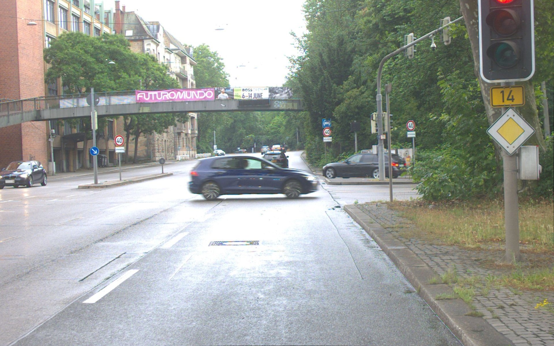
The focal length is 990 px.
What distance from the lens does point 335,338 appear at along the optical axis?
8123 mm

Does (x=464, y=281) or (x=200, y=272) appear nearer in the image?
(x=464, y=281)

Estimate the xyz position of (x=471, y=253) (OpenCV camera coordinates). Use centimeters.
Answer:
(261, 111, 1315)

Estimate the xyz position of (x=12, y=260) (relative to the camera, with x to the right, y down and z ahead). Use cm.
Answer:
(-381, 132, 1434)

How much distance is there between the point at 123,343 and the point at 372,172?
43.6 meters

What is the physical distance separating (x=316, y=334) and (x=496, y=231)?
325 inches

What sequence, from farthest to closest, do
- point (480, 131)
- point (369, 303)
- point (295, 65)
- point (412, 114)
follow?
1. point (295, 65)
2. point (412, 114)
3. point (480, 131)
4. point (369, 303)

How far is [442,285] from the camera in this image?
401 inches

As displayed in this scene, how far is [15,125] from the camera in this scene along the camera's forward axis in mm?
79566

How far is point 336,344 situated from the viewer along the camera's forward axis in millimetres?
7776

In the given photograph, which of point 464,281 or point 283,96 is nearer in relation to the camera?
point 464,281

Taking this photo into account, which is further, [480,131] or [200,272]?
[480,131]

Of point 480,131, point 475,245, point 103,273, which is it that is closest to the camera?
point 103,273

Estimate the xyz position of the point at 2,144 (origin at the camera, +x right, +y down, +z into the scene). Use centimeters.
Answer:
(-2200, -198, 7969)

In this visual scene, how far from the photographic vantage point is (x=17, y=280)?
12103mm

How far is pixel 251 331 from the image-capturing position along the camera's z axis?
8.30m

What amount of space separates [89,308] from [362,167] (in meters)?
42.3

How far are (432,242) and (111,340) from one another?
7390mm

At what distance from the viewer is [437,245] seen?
556 inches

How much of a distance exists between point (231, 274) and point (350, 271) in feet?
4.99

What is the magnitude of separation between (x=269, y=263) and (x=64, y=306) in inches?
165

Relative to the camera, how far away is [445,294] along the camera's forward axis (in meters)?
9.75

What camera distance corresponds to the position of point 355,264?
13207 mm
